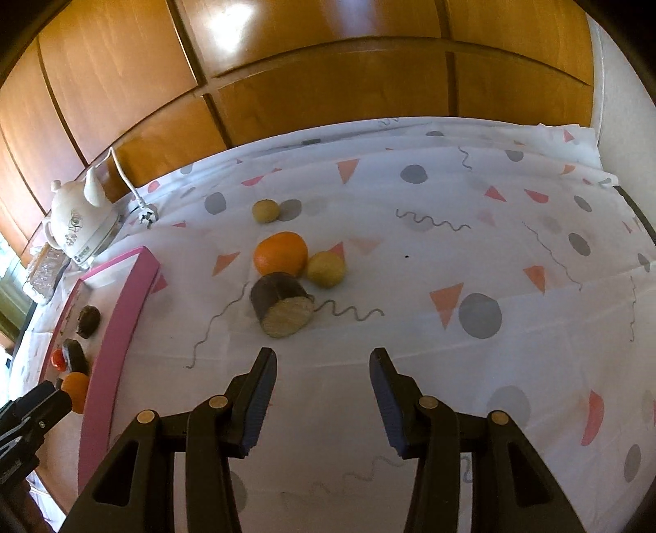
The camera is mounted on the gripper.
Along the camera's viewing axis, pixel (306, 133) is 33.8 cm out.
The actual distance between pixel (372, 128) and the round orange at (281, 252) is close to 27.6 cm.
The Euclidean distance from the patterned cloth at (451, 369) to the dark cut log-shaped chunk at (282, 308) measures 10.3 cm.
